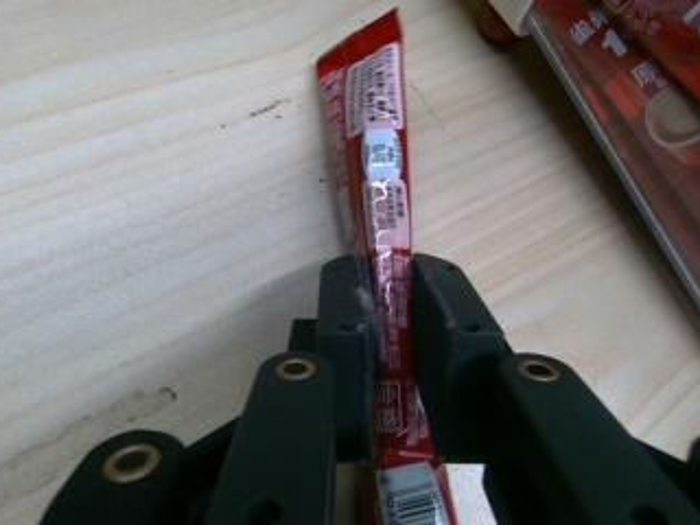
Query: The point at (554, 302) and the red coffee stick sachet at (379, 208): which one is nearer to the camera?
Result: It's the red coffee stick sachet at (379, 208).
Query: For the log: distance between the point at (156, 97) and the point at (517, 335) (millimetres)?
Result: About 115 mm, straight-line.
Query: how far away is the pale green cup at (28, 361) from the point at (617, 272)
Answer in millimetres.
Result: I don't see the pale green cup anywhere in the frame.
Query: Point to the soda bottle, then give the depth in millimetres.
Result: I don't see a soda bottle.
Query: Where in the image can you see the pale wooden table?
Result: (79, 165)
